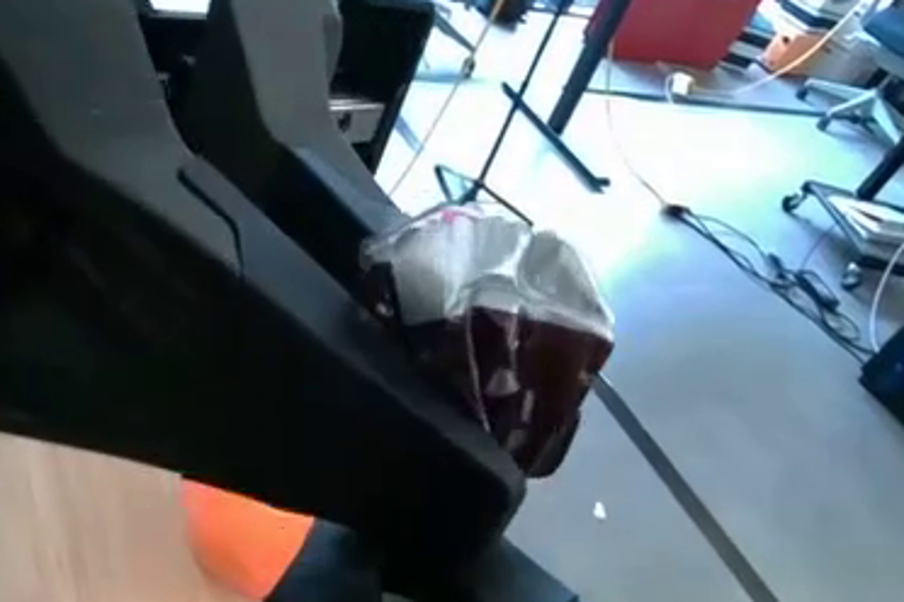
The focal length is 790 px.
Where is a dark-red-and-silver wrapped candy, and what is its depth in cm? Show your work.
Position in the image: (499, 328)
Edge pixels: (411, 218), (585, 398)
Size in pixels = sqrt((585 - 411)^2 + (398 - 218)^2) = 250 px
Real size ≈ 2.9 cm
Distance from the camera = focal length * real size / size in pixels = 790 * 2.9 / 250 = 9.2 cm
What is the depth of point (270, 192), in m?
0.114
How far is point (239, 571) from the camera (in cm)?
49.3
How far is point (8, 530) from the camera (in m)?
0.490
